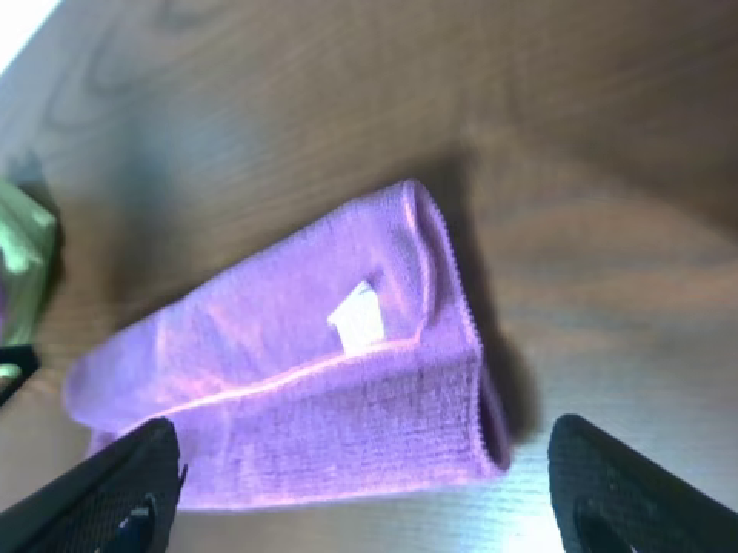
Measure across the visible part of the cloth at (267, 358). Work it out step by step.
True size: about 11.4 cm
Endpoints: (239, 265), (312, 501)
Apparent size = sqrt((312 - 239)^2 + (501 - 265)^2) = 247 px
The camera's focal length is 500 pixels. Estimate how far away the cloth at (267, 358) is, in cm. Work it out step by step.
Depth = focal length * true size / apparent size = 500 * 11.4 / 247 = 23.1 cm
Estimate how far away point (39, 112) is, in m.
0.467
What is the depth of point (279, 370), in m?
0.238
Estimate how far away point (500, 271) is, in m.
0.187
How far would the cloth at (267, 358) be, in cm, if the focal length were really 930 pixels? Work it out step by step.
Depth = focal length * true size / apparent size = 930 * 11.4 / 247 = 42.9 cm
